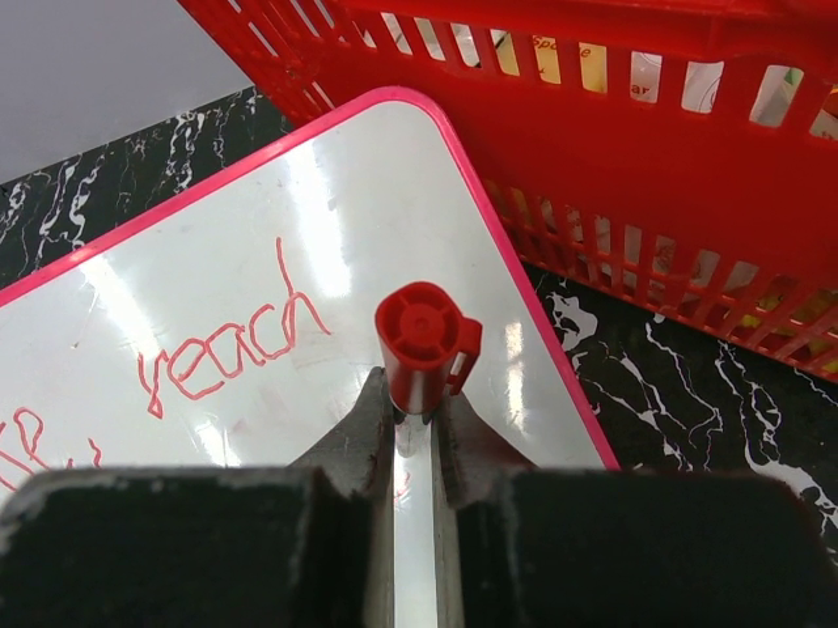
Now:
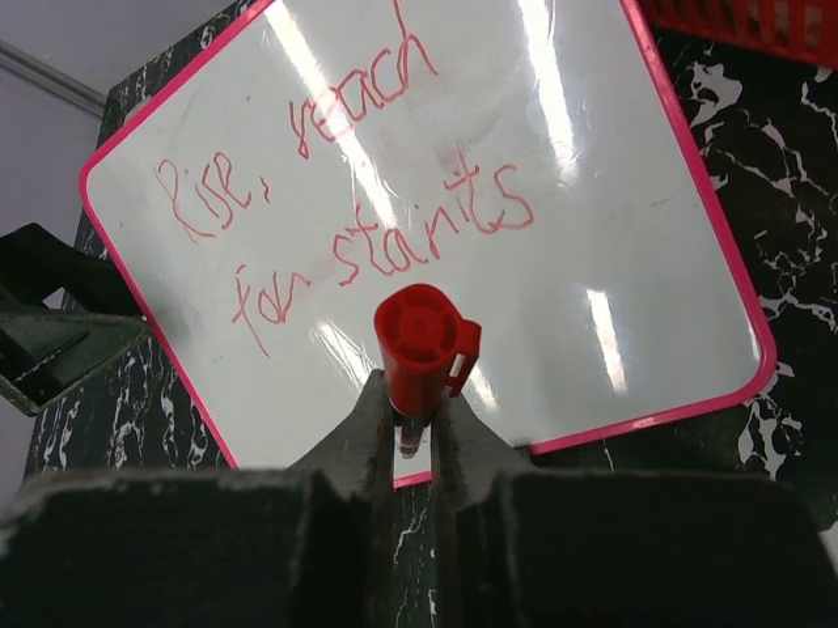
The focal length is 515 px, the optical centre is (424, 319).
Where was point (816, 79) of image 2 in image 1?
[655, 320]
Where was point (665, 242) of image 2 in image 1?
hidden
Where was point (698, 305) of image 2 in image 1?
hidden
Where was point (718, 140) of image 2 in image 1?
[584, 369]
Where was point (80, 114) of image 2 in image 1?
out of view
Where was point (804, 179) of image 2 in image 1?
[664, 413]
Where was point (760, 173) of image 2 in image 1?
[626, 404]
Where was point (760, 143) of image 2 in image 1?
[621, 375]
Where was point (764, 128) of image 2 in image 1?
[622, 361]
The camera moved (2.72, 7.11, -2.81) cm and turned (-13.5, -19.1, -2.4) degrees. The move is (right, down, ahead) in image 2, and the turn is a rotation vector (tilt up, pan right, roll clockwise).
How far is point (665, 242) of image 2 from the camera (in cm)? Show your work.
Same point in image 1: hidden, so can't triangulate
Depth ≈ 22.6 cm
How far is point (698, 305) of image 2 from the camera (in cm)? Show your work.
Same point in image 1: hidden, so can't triangulate
Depth ≈ 22.9 cm
